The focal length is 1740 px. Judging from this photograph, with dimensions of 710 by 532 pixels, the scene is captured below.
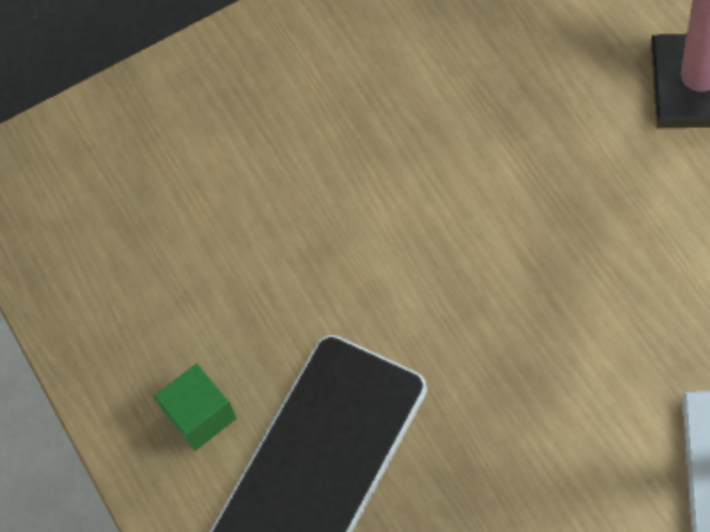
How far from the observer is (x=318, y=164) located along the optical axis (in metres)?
1.17

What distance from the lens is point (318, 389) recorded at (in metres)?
1.09

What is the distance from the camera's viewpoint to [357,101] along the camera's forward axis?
1182 millimetres

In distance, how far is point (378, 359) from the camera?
1.09 metres

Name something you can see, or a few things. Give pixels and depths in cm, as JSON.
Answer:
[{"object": "cube", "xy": [196, 406], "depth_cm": 106.6}]

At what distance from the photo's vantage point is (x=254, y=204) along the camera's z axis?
45.53 inches

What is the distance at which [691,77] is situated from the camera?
113.4cm

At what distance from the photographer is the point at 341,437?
107.6 centimetres

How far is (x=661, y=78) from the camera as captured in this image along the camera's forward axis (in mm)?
1151
